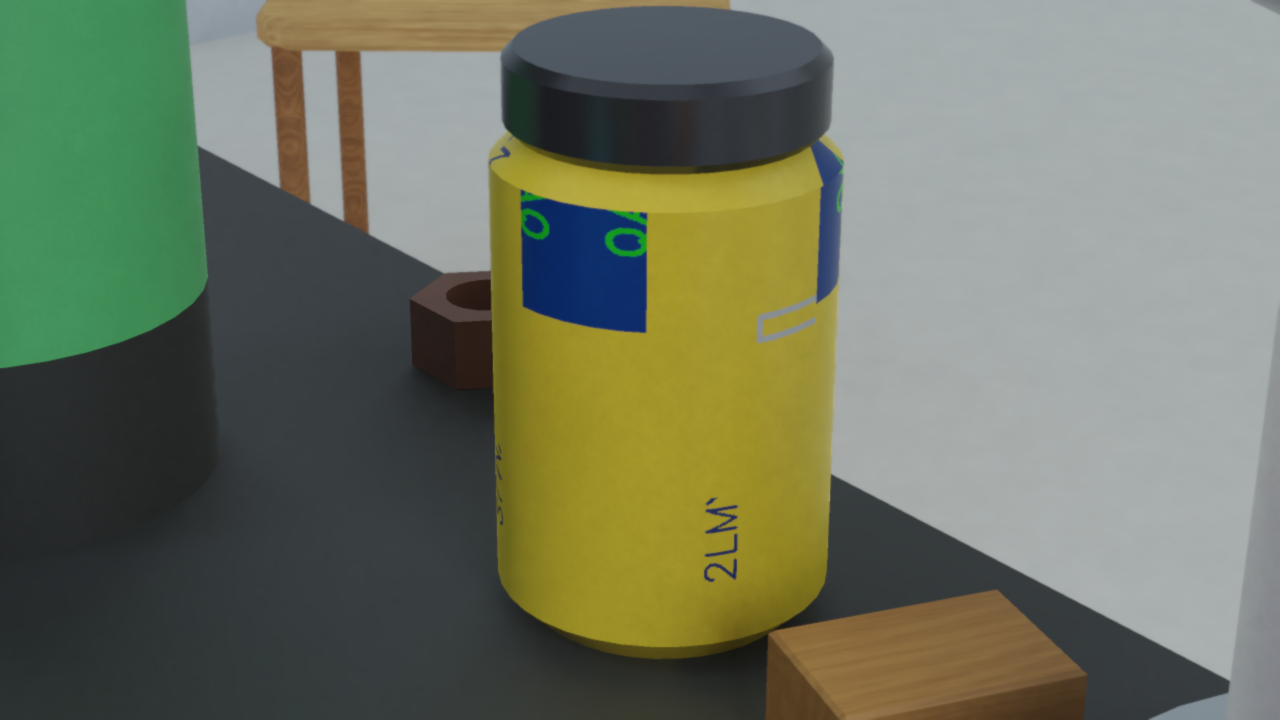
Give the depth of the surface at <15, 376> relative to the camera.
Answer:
~0.41 m
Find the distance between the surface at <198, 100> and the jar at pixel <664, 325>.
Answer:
~3.11 m
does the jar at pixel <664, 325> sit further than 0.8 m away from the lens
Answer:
Nope
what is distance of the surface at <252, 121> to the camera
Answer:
~3.25 m
